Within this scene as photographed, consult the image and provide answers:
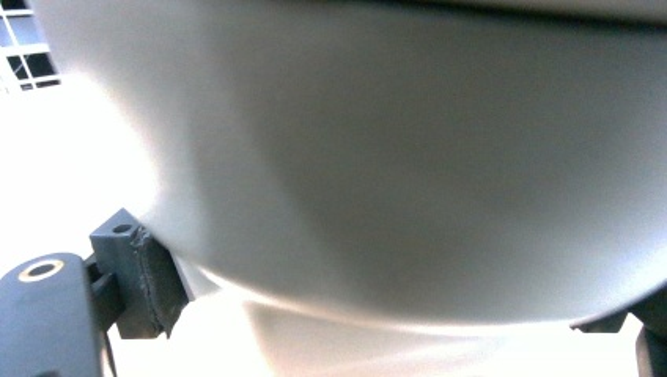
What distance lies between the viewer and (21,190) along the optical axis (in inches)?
10.06

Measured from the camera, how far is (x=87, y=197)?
0.25 m

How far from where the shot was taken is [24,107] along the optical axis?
35.7 centimetres

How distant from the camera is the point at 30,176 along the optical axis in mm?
270

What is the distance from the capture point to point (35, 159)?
287mm

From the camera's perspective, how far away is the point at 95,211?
0.24m
